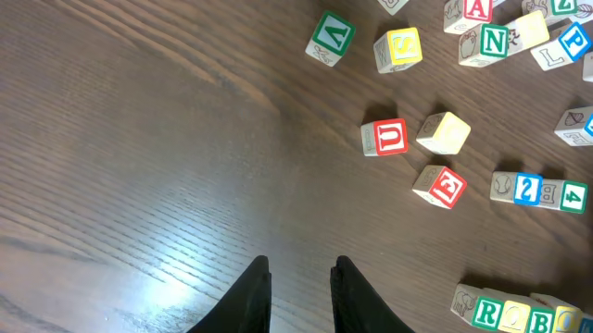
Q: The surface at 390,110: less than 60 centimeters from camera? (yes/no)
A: Yes.
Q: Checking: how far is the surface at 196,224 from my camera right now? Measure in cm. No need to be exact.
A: 27 centimeters.
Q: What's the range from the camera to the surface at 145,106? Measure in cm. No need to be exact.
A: 26 centimeters.
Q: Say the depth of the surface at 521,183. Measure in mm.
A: 287 millimeters.
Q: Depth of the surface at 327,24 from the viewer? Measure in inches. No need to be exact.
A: 10 inches.
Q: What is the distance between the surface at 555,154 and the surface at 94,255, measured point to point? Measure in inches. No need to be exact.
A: 19 inches.
